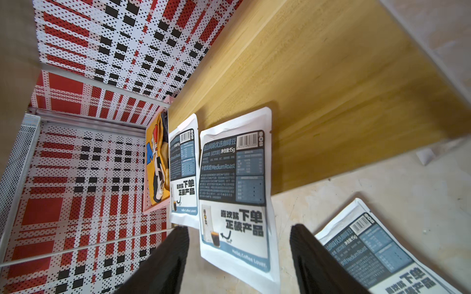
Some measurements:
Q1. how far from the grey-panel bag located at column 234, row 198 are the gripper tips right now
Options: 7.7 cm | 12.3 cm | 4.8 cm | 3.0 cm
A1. 4.8 cm

